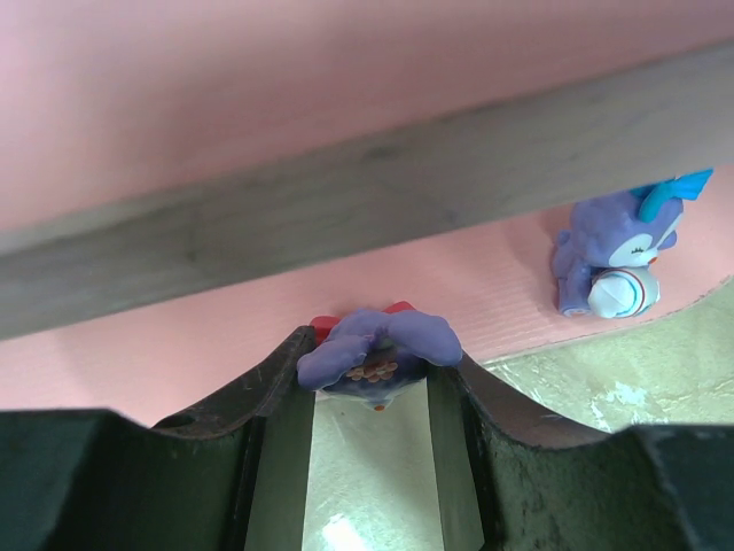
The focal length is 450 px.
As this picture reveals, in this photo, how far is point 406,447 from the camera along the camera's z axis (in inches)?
7.94

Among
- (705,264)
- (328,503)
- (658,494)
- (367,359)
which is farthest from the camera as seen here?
(328,503)

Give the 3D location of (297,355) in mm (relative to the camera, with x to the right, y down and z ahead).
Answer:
(-20, 19, 117)

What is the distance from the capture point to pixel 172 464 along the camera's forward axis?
1.82 inches

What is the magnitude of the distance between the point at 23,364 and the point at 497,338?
0.706 ft

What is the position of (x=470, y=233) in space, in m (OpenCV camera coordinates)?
(0.041, -0.021, 0.197)

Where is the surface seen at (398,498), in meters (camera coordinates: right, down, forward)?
(0.010, 0.094, 0.196)

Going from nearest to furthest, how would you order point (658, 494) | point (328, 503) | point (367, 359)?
1. point (658, 494)
2. point (367, 359)
3. point (328, 503)

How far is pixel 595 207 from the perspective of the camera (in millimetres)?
142

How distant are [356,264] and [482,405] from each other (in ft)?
0.410

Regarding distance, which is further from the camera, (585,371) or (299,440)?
(585,371)

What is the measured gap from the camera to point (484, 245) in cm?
19.5

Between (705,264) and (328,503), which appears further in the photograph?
(328,503)

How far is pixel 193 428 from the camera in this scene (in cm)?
6.7

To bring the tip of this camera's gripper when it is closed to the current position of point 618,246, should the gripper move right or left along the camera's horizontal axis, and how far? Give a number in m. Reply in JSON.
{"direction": "right", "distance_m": 0.077}

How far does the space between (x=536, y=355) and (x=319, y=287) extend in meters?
0.103

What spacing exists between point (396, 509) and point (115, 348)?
0.145 m

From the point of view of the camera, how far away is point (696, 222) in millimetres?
185

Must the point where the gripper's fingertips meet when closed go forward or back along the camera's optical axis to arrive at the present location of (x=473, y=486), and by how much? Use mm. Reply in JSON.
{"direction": "back", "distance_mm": 77}

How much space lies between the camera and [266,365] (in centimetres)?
10.7

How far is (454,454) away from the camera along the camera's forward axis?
9.0 cm

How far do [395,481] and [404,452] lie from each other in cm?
1.3

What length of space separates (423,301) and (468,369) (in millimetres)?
88

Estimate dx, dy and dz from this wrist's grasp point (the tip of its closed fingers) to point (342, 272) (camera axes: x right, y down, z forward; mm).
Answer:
(-14, -22, 51)

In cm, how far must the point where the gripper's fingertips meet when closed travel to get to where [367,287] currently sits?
5.0

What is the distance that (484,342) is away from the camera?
0.183m

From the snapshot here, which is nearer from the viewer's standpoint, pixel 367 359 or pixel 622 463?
pixel 622 463
